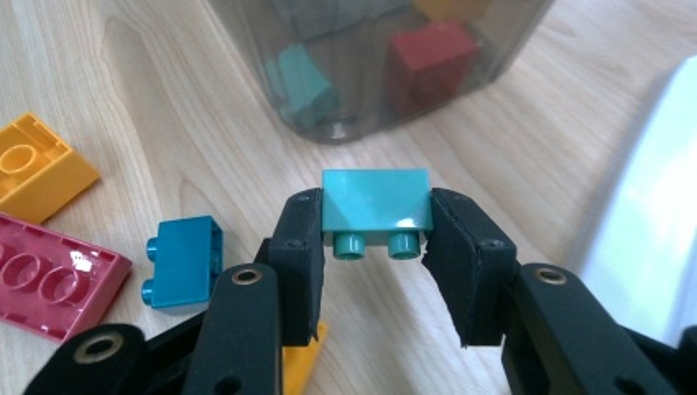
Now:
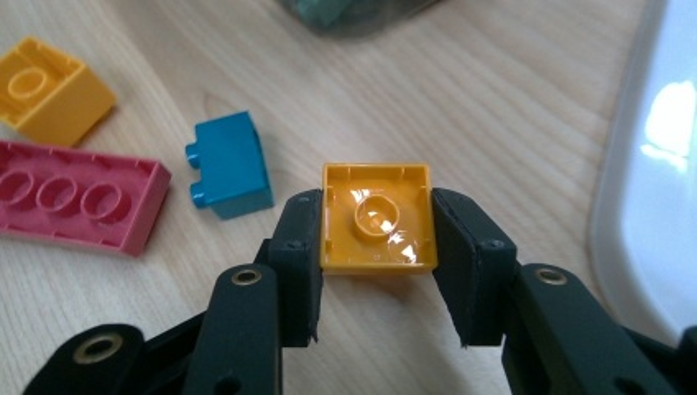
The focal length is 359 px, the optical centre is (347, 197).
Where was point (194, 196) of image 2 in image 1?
[145, 293]
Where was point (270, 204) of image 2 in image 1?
hidden
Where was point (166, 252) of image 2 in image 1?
hidden
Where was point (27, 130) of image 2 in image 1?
[7, 206]
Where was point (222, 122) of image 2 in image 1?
[185, 223]
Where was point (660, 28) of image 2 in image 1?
[617, 182]
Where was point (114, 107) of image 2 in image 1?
[97, 180]
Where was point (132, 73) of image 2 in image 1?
[121, 146]
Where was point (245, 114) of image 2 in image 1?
[209, 217]
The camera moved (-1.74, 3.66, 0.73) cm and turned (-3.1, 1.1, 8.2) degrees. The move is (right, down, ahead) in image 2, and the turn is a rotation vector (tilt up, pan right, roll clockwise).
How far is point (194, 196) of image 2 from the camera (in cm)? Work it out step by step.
Same point in image 1: (145, 293)
Lens distortion: small
Without the rotation = (145, 293) rotated by (3.1, -1.1, -8.2) degrees = (153, 301)
Shift in y = 301 - 196 = 105 px
Pixels from centre = 301 - 197 = 104 px
Depth = (focal length × move down - pixels from centre × move ahead) / shift = (359 × 3.66 - 104 × 0.73) / 105 = (1313.94 - 75.92) / 105 = 1238.02 / 105 = 11.8 cm
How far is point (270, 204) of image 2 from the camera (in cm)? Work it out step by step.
Same point in image 1: hidden, so can't triangulate
Depth ≈ 12.3 cm
